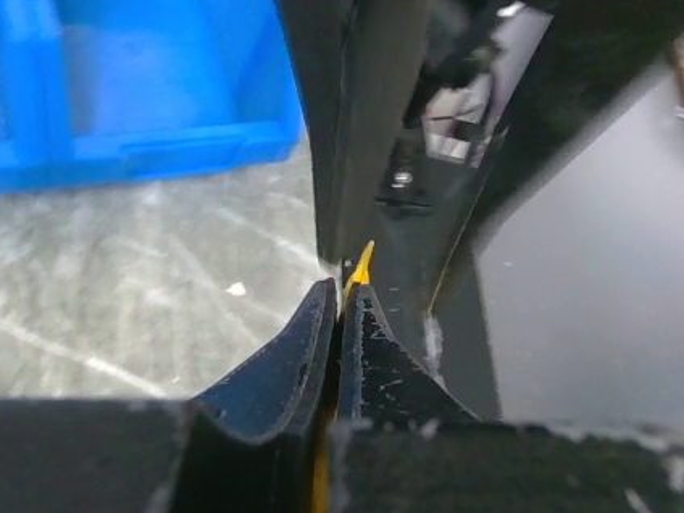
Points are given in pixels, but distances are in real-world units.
How distant is pixel (367, 386) from pixel (562, 84)? Reply in plain English.

Best guess: 5.5cm.

Find the depth of pixel (367, 386). Reply in plain English.

Roughly 8.7cm from the viewpoint.

Please report the distance between the lens and pixel (679, 192). Reply in plain English.

It's roughly 65.7cm from the lens.

How much depth separates pixel (562, 84) from pixel (134, 8)? Reply in plain English.

Roughly 37.0cm.

Depth of pixel (576, 396) from the viewer? Reply in plain English.

Approximately 48.9cm.

Give me the range from the camera to pixel (225, 249). Reply in plain English.

Maybe 42.3cm.

Distance from camera to pixel (7, 152): does it exceed 20cm?

yes

how far is it pixel (7, 152) to pixel (134, 8)
Reply in plain English.

Straight line: 18.7cm.

